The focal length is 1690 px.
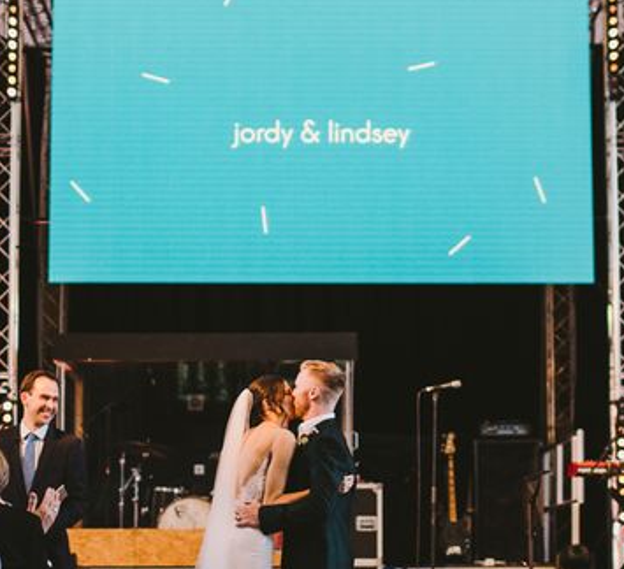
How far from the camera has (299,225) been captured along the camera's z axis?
12.1 metres

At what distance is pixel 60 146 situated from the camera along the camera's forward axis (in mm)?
12100

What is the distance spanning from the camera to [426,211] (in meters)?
12.1

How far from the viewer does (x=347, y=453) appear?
21.5 feet

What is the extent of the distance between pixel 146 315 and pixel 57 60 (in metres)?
2.62

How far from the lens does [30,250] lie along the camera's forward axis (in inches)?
539

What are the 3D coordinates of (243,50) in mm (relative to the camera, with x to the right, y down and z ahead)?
(-497, -1699, 12262)

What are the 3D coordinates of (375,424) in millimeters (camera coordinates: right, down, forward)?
(526, 1164, 14120)

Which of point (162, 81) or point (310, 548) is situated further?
point (162, 81)

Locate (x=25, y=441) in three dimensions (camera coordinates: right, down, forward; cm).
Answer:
(-135, 74, 796)

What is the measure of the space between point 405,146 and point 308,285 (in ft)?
7.65

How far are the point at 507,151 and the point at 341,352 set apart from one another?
2.01 meters

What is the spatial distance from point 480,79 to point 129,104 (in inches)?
99.8

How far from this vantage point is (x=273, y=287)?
14107 millimetres

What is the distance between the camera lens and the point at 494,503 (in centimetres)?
1287

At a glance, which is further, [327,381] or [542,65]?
[542,65]

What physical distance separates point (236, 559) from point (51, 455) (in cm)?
158

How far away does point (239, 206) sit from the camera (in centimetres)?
1207

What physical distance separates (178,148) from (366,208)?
1411mm

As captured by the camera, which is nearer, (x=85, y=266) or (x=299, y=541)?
(x=299, y=541)

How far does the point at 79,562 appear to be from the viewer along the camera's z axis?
11303mm
